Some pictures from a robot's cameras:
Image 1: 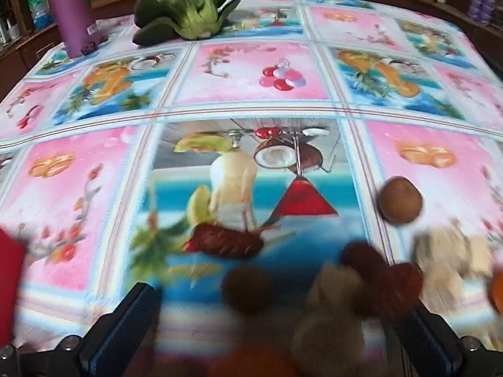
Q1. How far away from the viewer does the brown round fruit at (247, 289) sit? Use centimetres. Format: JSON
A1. {"result_cm": 9.8}

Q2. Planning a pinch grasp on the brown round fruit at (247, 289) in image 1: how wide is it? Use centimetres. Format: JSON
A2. {"result_cm": 2.2}

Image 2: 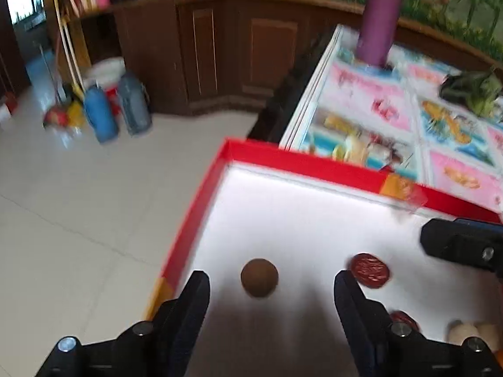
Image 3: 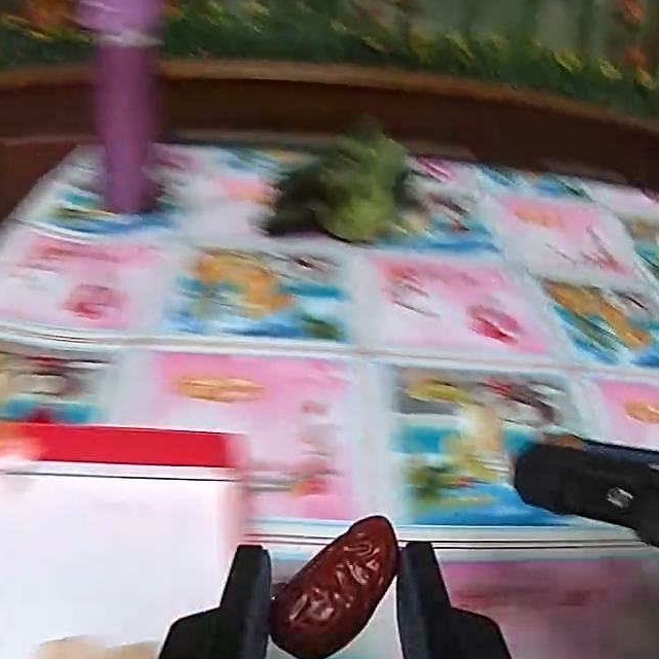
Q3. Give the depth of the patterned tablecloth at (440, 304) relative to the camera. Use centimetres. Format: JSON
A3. {"result_cm": 45.1}

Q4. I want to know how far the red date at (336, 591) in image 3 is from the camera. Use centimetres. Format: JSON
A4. {"result_cm": 10.8}

